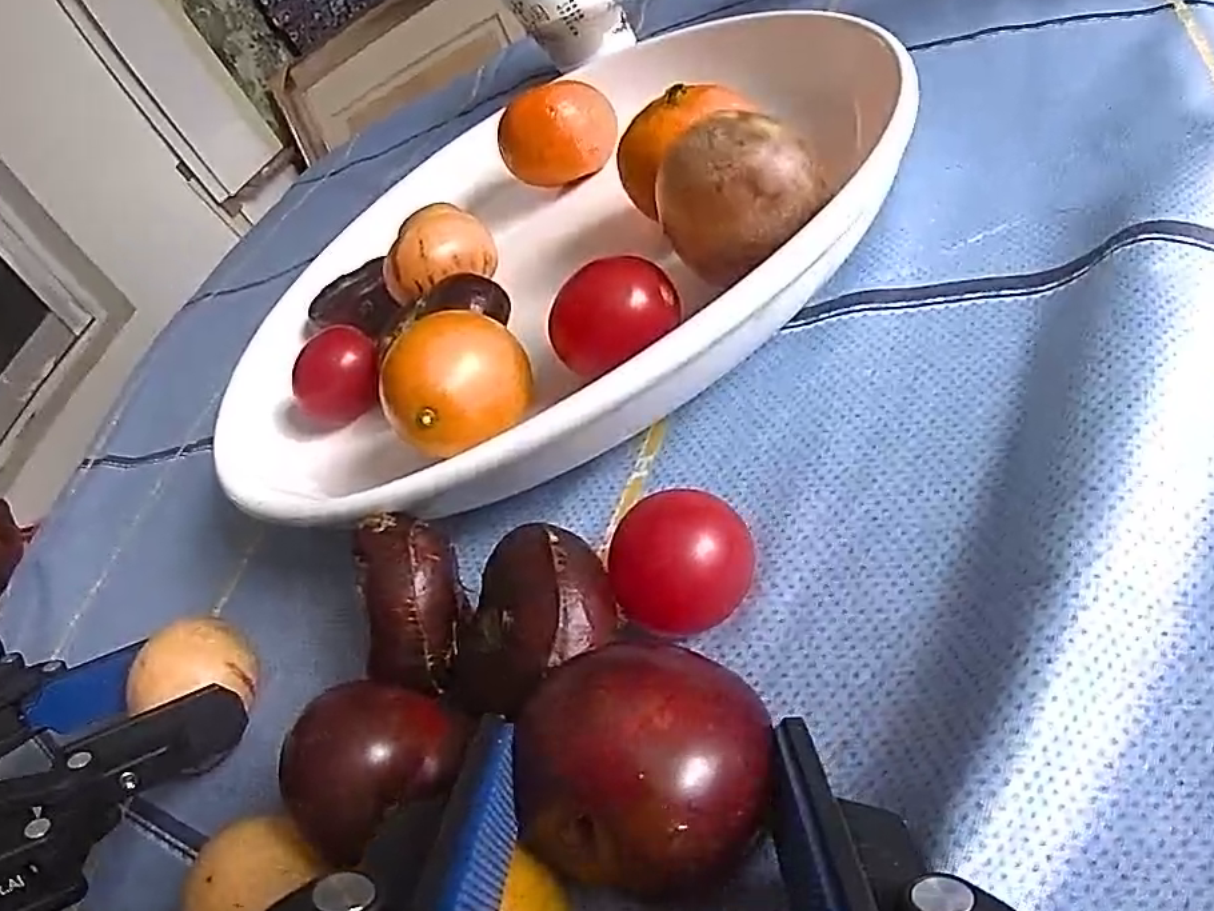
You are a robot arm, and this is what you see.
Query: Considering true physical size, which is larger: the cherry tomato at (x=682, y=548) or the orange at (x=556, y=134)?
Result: the orange
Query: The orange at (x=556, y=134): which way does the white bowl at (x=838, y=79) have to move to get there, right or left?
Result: left
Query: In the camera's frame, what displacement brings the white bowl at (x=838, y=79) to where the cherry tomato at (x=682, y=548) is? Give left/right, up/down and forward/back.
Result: left by 2.2 inches, then down by 5.9 inches, then back by 3.5 inches
